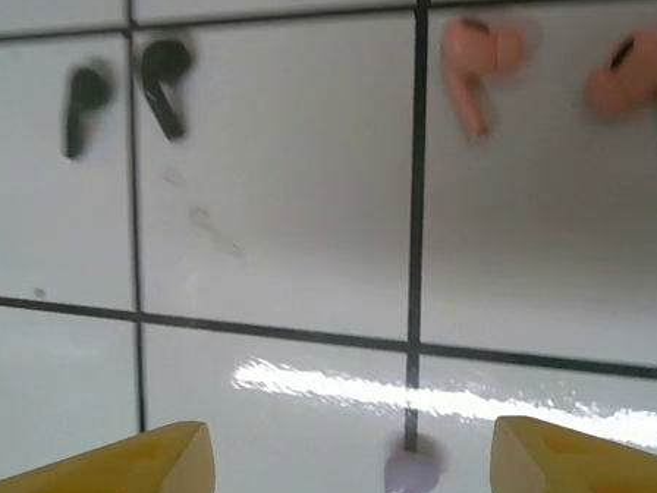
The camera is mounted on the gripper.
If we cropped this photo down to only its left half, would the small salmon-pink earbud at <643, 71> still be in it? No
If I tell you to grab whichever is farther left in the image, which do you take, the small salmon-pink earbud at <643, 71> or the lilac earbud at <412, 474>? The lilac earbud
